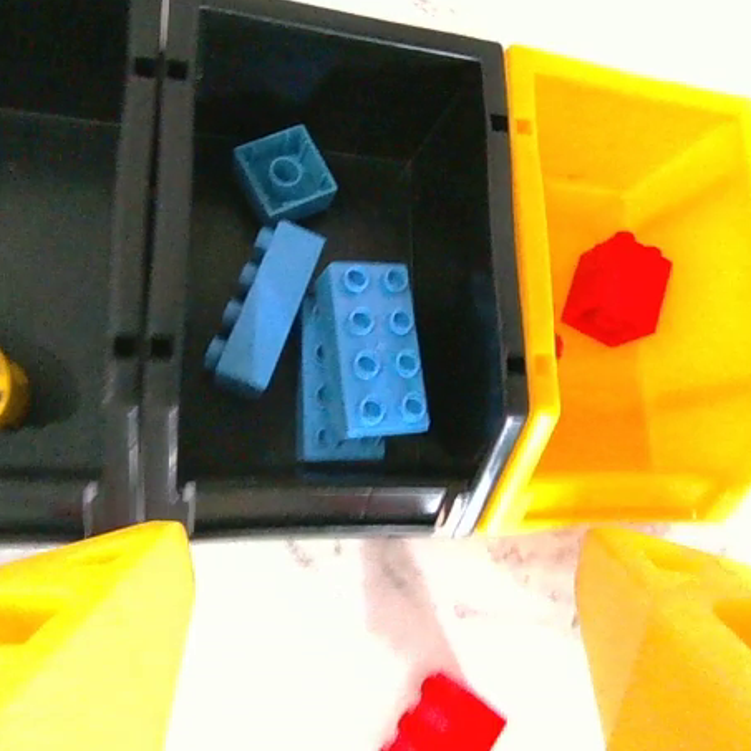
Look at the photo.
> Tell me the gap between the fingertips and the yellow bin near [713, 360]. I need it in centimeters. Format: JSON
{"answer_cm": 23.6}
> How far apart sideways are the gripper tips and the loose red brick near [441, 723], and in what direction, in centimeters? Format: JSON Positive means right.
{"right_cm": 2.0}
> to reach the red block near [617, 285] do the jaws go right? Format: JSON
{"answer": true}
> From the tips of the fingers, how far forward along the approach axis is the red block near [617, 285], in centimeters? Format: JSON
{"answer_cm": 20.3}
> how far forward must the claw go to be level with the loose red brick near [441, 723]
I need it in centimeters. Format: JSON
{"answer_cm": 6.9}
